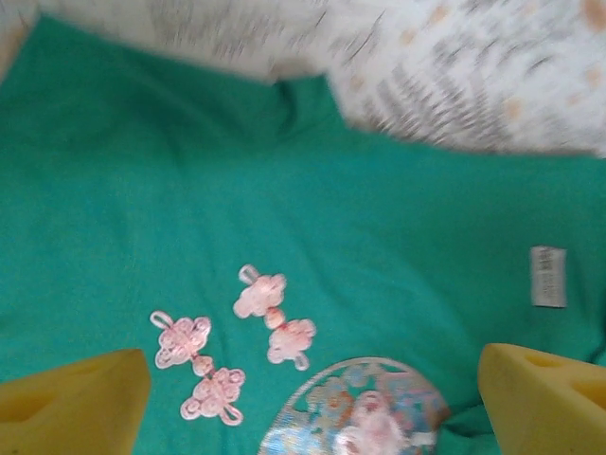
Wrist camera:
Say whether the pink knot motifs at pixel (275, 318) is left of the gripper.
yes
Along the gripper's forward direction, how far do the fingertips have left to the pink knot motifs at pixel (275, 318) (mm)? Number only.
98
